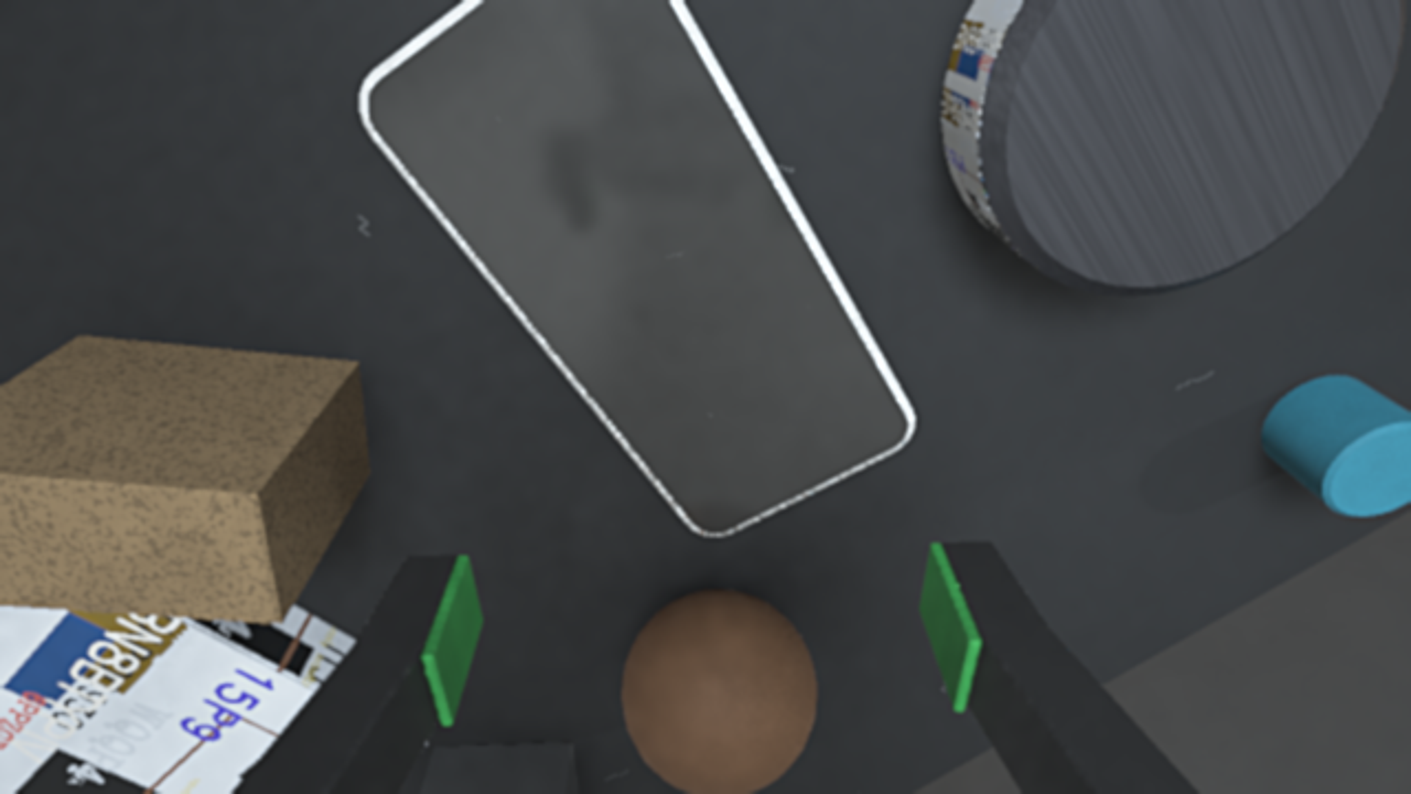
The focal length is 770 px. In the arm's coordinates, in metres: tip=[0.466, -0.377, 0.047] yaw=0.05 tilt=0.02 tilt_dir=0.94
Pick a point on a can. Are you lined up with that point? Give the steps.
Can: pixel (1160, 126)
Spot straight below the gripper: (689, 317)
Gap right in the picture: about 0.097 m
Gap up in the picture: about 0.051 m
Picture right, in the arm's axes = (cos(yaw), sin(yaw)) = (cos(0.05), sin(0.05)) = (0.999, 0.050)
Picture up, in the arm's axes = (-sin(yaw), cos(yaw)) = (-0.050, 0.999)
Move = gap right * picture right + gap up * picture up = 0.097 * (0.999, 0.050) + 0.051 * (-0.050, 0.999) = (0.094, 0.056) m
Goal = tip + move = (0.466, -0.377) + (0.094, 0.056) = (0.560, -0.321) m
Length of the move = sqrt(0.094^2 + 0.056^2) = 0.109 m
Lined up (within 0.02 m)? 0.109 >= 0.02, so no
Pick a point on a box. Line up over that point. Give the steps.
Box: pixel (175, 477)
Spot straight below the gripper: (689, 317)
Gap right in the picture: about -0.111 m
Gap up in the picture: about -0.010 m
Picture right, in the arm's axes = (cos(yaw), sin(yaw)) = (cos(0.05), sin(0.05)) = (0.999, 0.050)
Picture up, in the arm's axes = (-sin(yaw), cos(yaw)) = (-0.050, 0.999)
Move = gap right * picture right + gap up * picture up = -0.111 * (0.999, 0.050) + (-0.010) * (-0.050, 0.999) = (-0.110, -0.016) m
Goal = tip + move = (0.466, -0.377) + (-0.110, -0.016) = (0.356, -0.393) m
Length of the move = sqrt((-0.110)^2 + (-0.016)^2) = 0.111 m
Lined up before the move (within 0.02 m)? 0.111 >= 0.02, so no
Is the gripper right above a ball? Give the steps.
Ball: pixel (719, 693)
Spot straight below the gripper: (689, 317)
Gap right in the picture: about 0.004 m
Gap up in the picture: about -0.094 m
Picture right, in the arm's axes = (cos(yaw), sin(yaw)) = (cos(0.05), sin(0.05)) = (0.999, 0.050)
Picture up, in the arm's axes = (-sin(yaw), cos(yaw)) = (-0.050, 0.999)
Move = gap right * picture right + gap up * picture up = 0.004 * (0.999, 0.050) + (-0.094) * (-0.050, 0.999) = (0.009, -0.094) m
Goal = tip + move = (0.466, -0.377) + (0.009, -0.094) = (0.475, -0.471) m
Length of the move = sqrt(0.009^2 + (-0.094)^2) = 0.094 m
Lined up (within 0.02 m)? 0.094 >= 0.02, so no
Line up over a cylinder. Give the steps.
Cylinder: pixel (1343, 444)
Spot straight below the gripper: (689, 317)
Gap right in the picture: about 0.176 m
Gap up in the picture: about -0.035 m
Picture right, in the arm's axes = (cos(yaw), sin(yaw)) = (cos(0.05), sin(0.05)) = (0.999, 0.050)
Picture up, in the arm's axes = (-sin(yaw), cos(yaw)) = (-0.050, 0.999)
Move = gap right * picture right + gap up * picture up = 0.176 * (0.999, 0.050) + (-0.035) * (-0.050, 0.999) = (0.178, -0.026) m
Goal = tip + move = (0.466, -0.377) + (0.178, -0.026) = (0.644, -0.403) m
Length of the move = sqrt(0.178^2 + (-0.026)^2) = 0.180 m
Lined up before the move (within 0.02 m)? 0.180 >= 0.02, so no
